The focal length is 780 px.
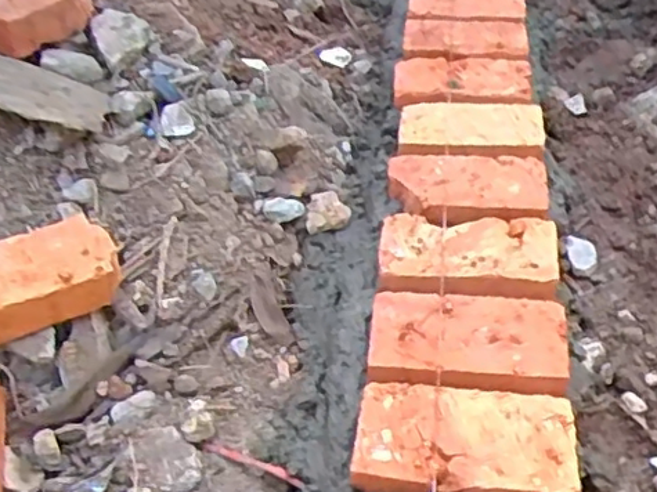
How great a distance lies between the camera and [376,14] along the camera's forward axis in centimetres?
112.1

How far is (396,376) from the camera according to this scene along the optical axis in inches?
23.50

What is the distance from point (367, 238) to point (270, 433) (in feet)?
0.685

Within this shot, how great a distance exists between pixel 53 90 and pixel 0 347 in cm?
24.0

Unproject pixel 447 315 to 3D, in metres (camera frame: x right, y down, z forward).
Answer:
(0.096, 0.057, 0.635)

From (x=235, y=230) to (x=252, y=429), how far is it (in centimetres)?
20.5

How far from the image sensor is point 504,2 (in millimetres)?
1029

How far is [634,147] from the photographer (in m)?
0.918

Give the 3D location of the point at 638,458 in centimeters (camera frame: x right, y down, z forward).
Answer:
(25.4, 17.4, 64.1)

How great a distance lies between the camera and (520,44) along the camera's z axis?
95.7 cm

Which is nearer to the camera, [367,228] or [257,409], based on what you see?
[257,409]

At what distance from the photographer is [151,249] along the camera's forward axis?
72.4 centimetres

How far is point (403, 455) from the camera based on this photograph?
548 mm

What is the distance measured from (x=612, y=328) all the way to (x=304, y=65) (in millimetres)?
483

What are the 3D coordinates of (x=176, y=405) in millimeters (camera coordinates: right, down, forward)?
(-128, 135, 662)

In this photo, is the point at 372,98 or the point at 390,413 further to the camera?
the point at 372,98

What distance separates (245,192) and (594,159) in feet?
1.355

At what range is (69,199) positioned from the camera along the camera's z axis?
0.710m

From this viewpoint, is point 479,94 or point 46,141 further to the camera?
point 479,94

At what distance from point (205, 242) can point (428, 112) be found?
0.283m

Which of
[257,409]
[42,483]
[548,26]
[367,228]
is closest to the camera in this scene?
[42,483]

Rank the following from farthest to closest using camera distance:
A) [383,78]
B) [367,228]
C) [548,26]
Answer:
[548,26]
[383,78]
[367,228]

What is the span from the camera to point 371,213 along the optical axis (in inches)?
31.03
